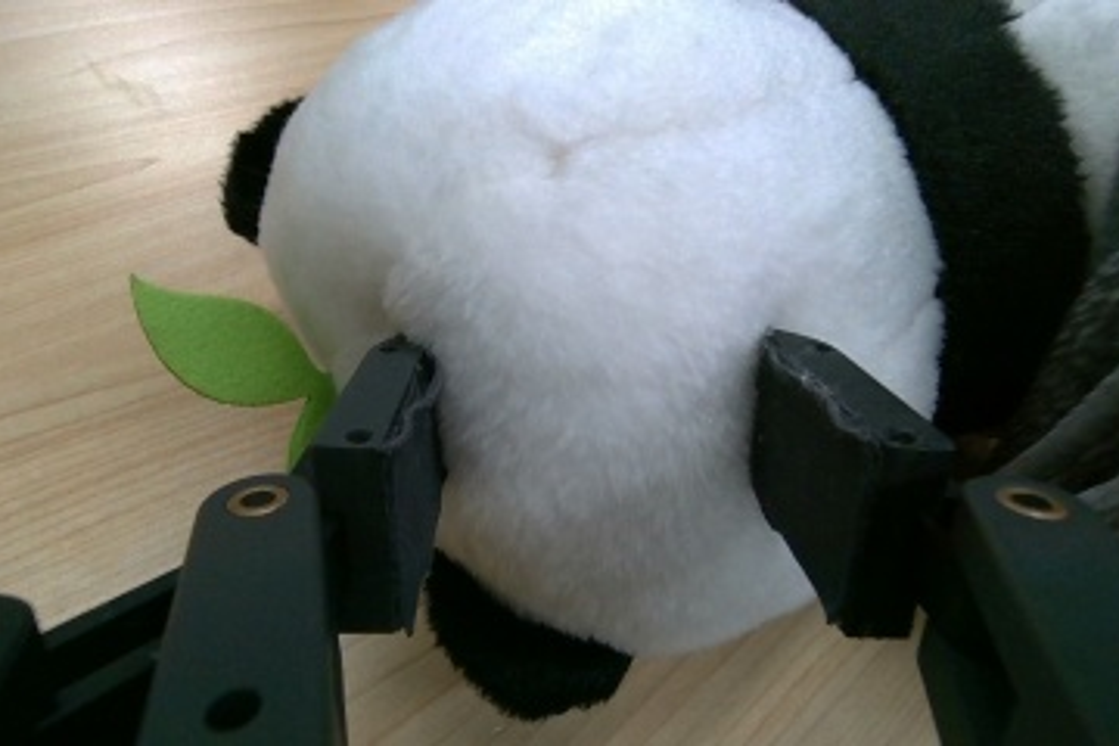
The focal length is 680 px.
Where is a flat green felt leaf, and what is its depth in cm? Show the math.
Location: (225, 349)
Edges: (196, 393), (262, 307)
Apparent size = sqrt((262 - 196)**2 + (393 - 307)**2) = 108 px
True size ~ 3.0 cm
Distance from the camera = focal length * true size / apparent size = 680 * 3.0 / 108 = 18.9 cm
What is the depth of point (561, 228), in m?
0.089
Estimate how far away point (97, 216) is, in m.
0.189
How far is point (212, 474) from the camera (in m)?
0.157
